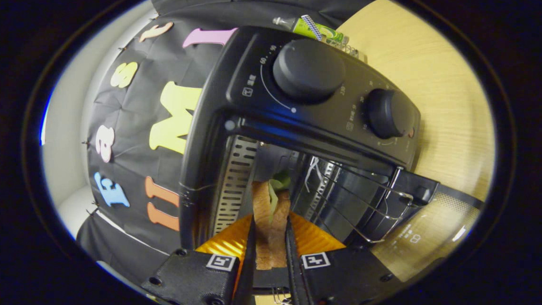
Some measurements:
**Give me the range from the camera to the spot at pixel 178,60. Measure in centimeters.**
48.5

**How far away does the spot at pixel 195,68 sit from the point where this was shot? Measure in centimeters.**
49.0

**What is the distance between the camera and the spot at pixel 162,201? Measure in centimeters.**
53.7

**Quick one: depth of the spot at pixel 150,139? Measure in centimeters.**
52.7

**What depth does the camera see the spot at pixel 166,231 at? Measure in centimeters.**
54.0

